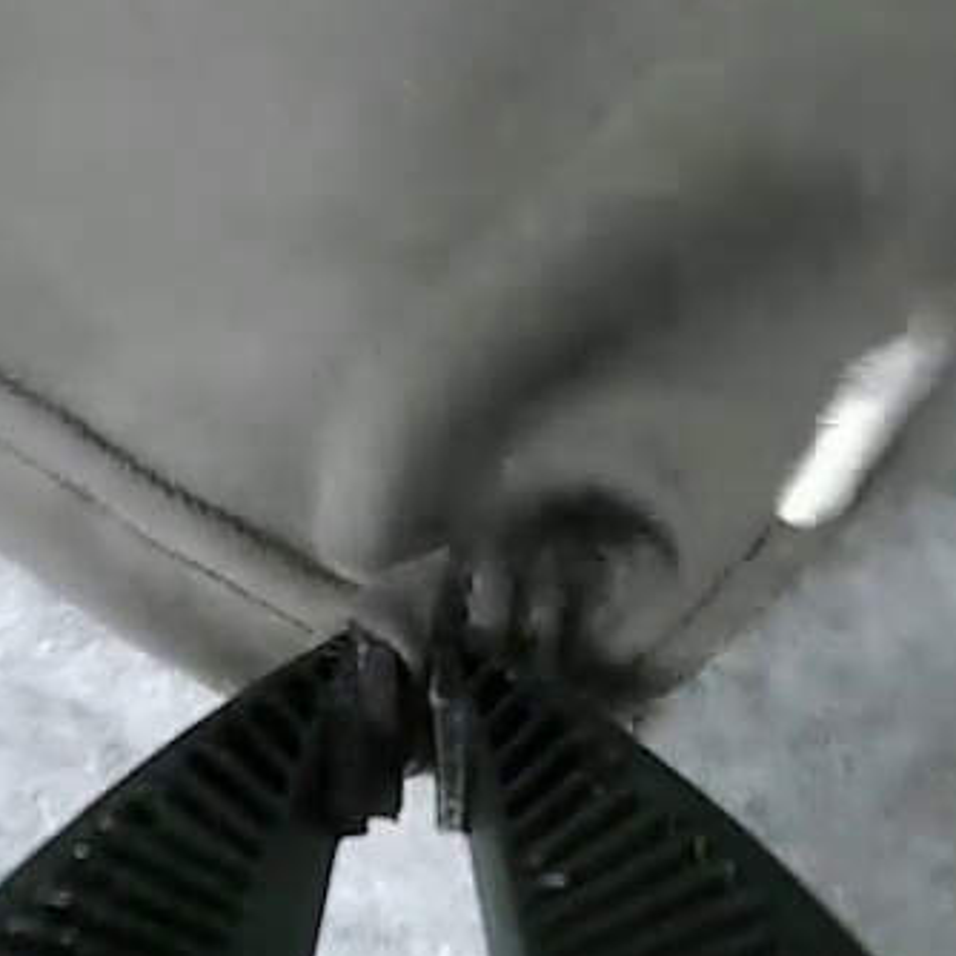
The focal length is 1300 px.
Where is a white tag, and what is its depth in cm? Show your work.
Position in the image: (860, 422)
Edge pixels: (787, 524), (933, 316)
Size in pixels = √((933 − 787)² + (524 − 316)²) = 254 px
Physical size ≈ 2.9 cm
Depth = focal length × physical size / size in pixels = 1300 × 2.9 / 254 = 14.8 cm
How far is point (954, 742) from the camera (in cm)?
17.0
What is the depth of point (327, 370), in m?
0.16
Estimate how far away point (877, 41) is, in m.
0.14
